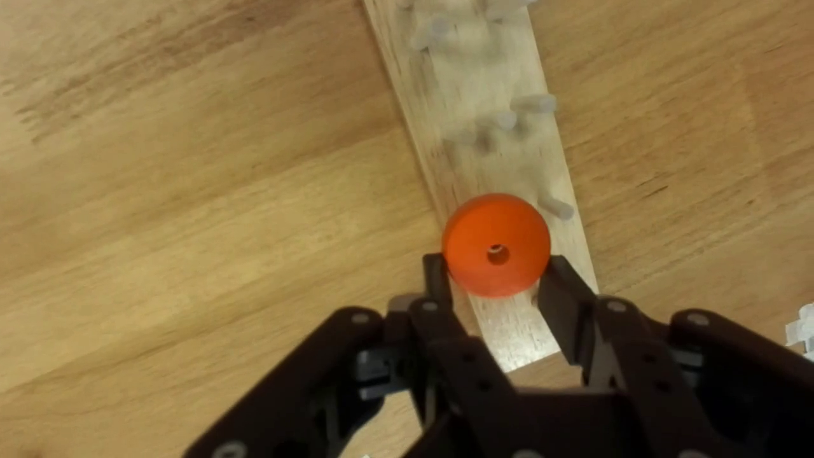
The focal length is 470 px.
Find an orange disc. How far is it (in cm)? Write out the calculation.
Pixel: (496, 243)
Endpoints: (442, 245), (550, 245)
Apparent size = 550 - 442 = 108 px
Physical size ≈ 3.7 cm
Distance = focal length * physical size / apparent size = 470 * 3.7 / 108 = 16.1 cm
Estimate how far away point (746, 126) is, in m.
0.20
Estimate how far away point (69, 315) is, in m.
0.18
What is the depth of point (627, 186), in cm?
20.1
